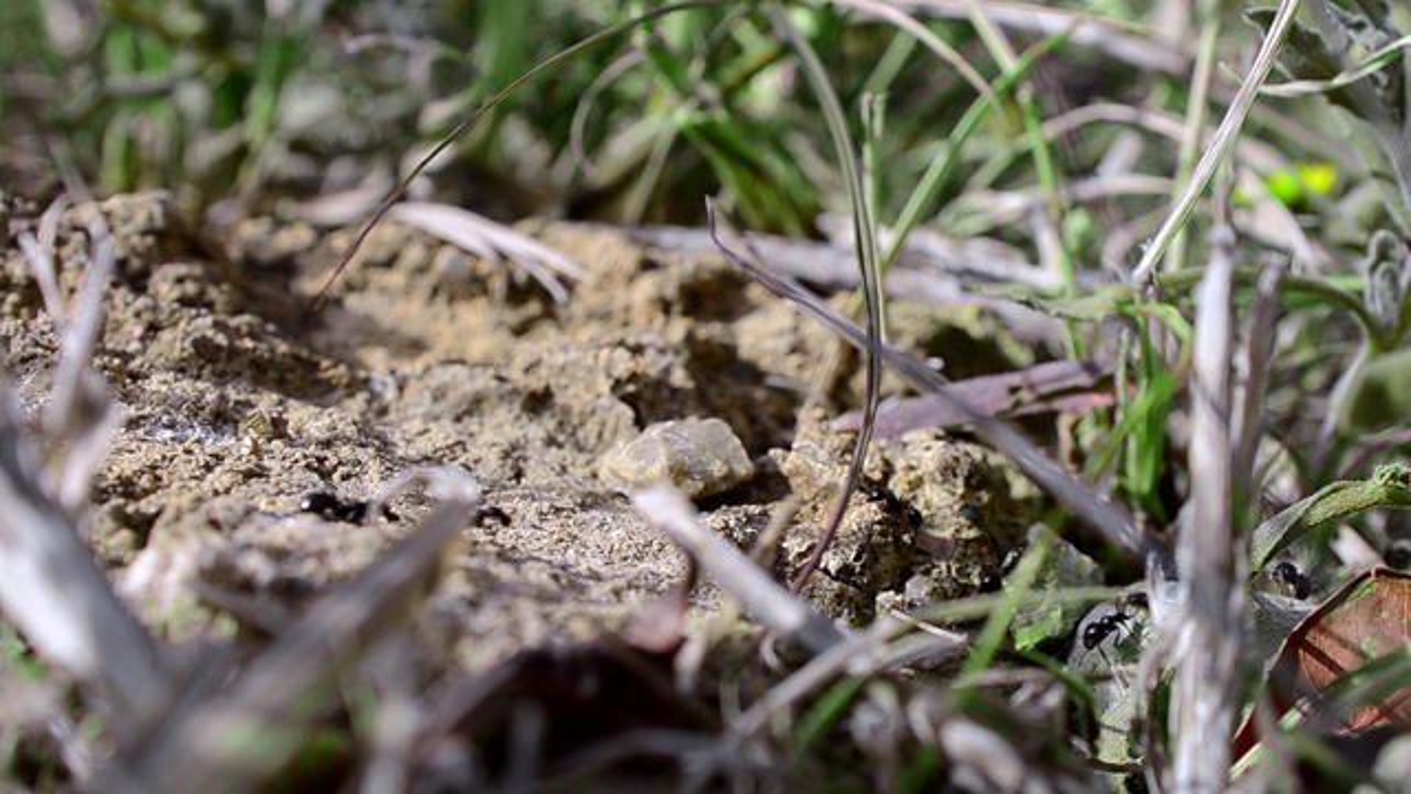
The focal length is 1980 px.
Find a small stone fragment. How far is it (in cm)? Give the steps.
Pixel: (680, 459)
Endpoints: (598, 468), (748, 455)
Apparent size = √((748 − 598)² + (468 − 455)²) = 151 px
Actual size ≈ 1.5 cm
Depth = focal length × actual size ÷ apparent size = 1980 × 1.5 ÷ 151 = 19.7 cm
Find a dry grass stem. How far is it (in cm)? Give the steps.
Pixel: (737, 572)
Endpoints: (638, 492), (830, 647)
Apparent size = √((830 − 638)² + (647 − 492)²) = 247 px
Actual size ≈ 1.9 cm
Depth = focal length × actual size ÷ apparent size = 1980 × 1.9 ÷ 247 = 15.2 cm
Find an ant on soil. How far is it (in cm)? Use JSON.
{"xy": [1112, 625], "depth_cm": 19.0}
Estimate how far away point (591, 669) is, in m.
0.15
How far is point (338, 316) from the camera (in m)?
0.24
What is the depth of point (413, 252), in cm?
25.1
